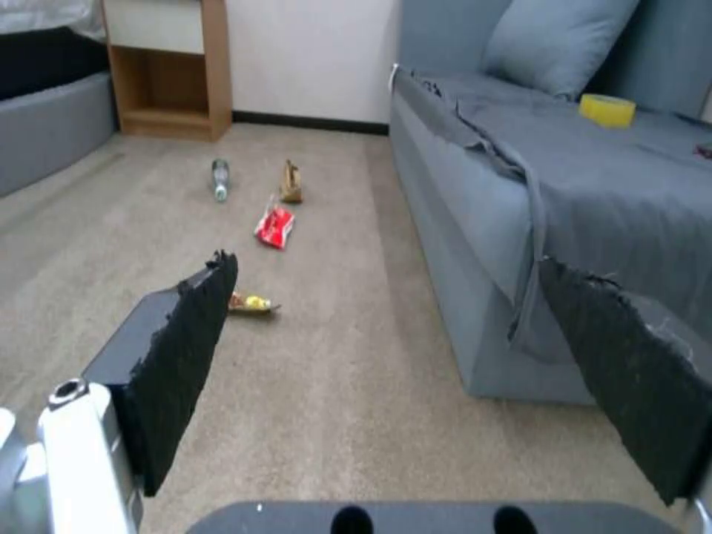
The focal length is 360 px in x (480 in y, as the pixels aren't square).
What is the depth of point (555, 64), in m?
1.109
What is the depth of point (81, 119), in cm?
130.3
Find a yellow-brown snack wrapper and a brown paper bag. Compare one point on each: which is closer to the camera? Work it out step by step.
Yellow-brown snack wrapper: at (250, 302), depth ≈ 76.1 cm
Brown paper bag: at (291, 182), depth ≈ 121.6 cm
Compare the depths: 76.1 < 121.6
Closer to the camera: yellow-brown snack wrapper
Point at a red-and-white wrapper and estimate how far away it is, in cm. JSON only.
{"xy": [274, 225], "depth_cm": 102.3}
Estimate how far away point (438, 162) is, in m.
0.790
